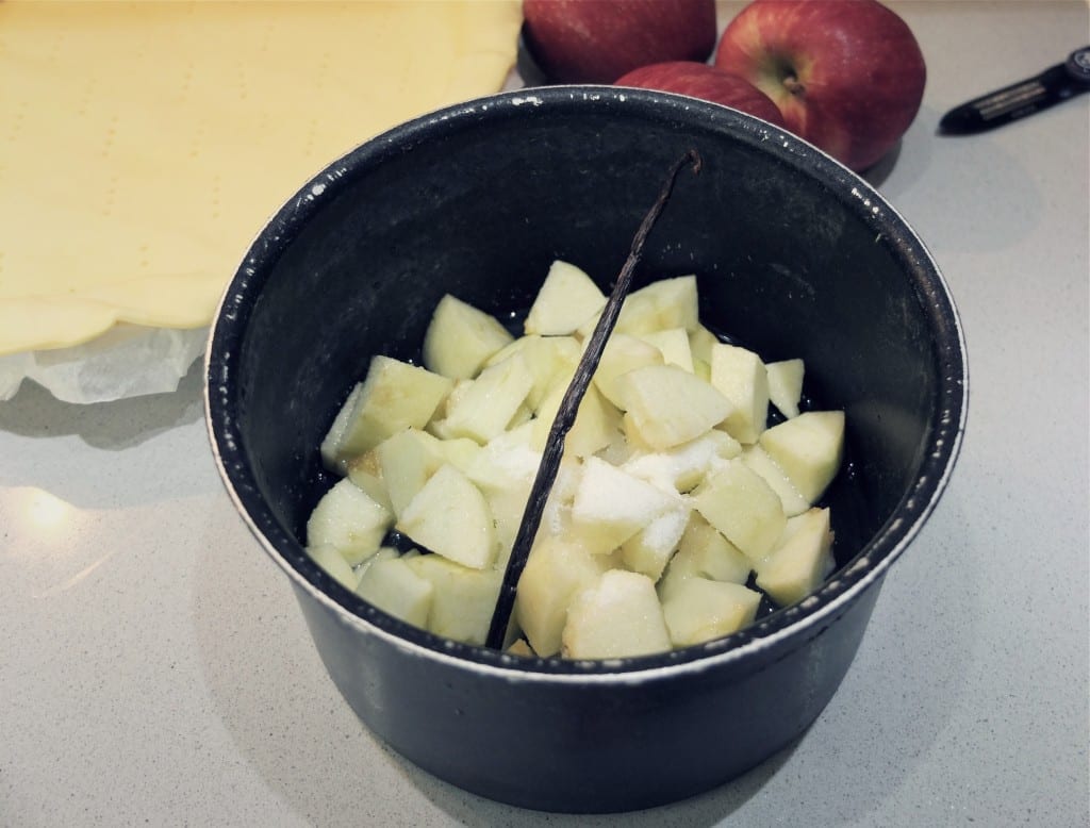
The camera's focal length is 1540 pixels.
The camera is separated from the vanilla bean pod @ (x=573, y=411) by 44.8 cm.
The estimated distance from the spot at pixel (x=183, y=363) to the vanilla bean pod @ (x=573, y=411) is 15.6 cm.
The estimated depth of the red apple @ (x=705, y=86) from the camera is 54.8 cm.
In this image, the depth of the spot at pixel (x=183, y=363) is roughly 52.9 cm.
